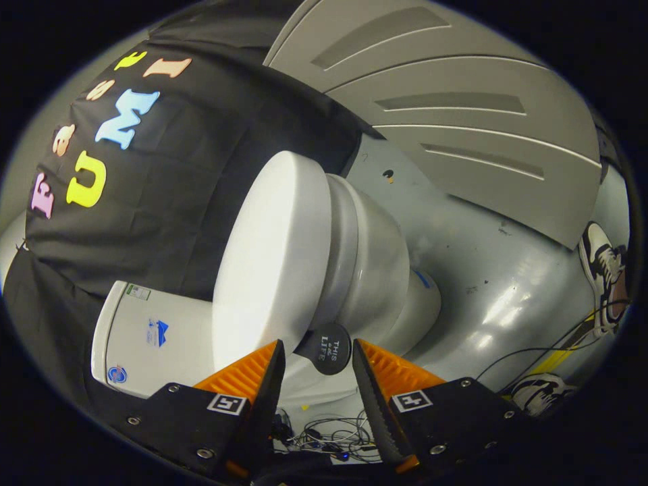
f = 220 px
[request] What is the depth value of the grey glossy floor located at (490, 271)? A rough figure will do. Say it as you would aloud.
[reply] forty-one centimetres
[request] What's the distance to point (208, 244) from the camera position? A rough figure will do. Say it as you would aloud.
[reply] one hundred four centimetres
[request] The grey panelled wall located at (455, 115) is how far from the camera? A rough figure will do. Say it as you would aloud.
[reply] eighteen centimetres
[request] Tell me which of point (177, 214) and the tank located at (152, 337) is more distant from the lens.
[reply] point (177, 214)
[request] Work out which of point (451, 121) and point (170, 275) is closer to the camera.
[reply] point (451, 121)
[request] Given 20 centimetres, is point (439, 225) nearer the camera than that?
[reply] no
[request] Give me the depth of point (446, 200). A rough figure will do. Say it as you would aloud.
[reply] fifty-seven centimetres
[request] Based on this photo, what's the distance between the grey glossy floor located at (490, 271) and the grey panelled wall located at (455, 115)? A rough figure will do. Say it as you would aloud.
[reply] forty-two centimetres
